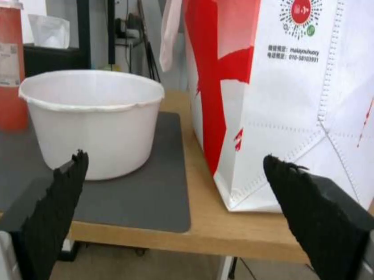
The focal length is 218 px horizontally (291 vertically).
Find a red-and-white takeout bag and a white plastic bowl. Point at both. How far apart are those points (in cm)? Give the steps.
Red-and-white takeout bag: pixel (285, 88), depth ~ 26.0 cm
White plastic bowl: pixel (92, 121), depth ~ 28.6 cm
Gap across the image ~ 24.1 cm
Depth gap = 28.6 - 26.0 = 2.6 cm
Straight-line distance = sqrt(gap across the image**2 + depth gap**2) = sqrt(24.1**2 + 2.6**2) = 24.2 cm
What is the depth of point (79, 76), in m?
0.456
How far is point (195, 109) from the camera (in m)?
0.363
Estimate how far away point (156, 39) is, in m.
2.847
